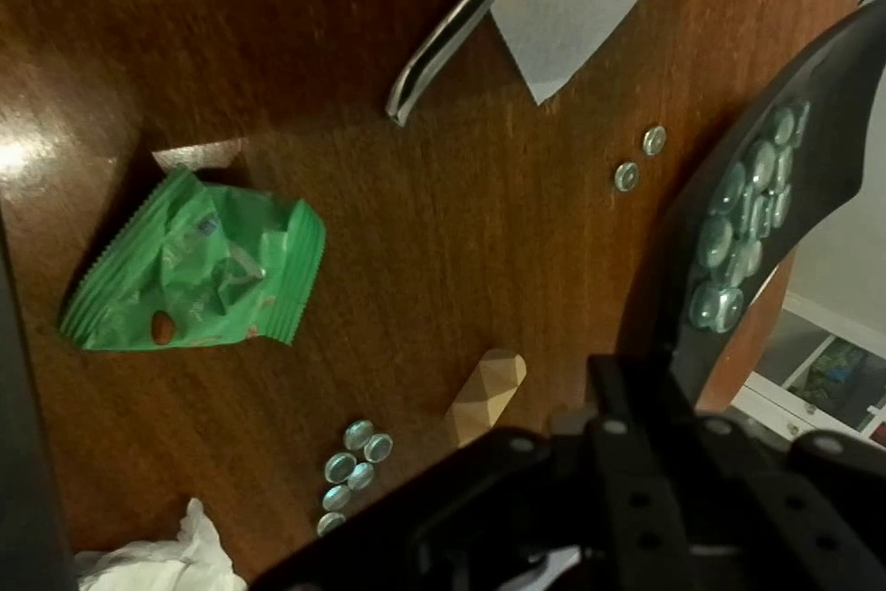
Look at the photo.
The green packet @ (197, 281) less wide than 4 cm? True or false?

False

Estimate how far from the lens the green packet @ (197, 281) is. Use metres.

The depth is 0.260 m.

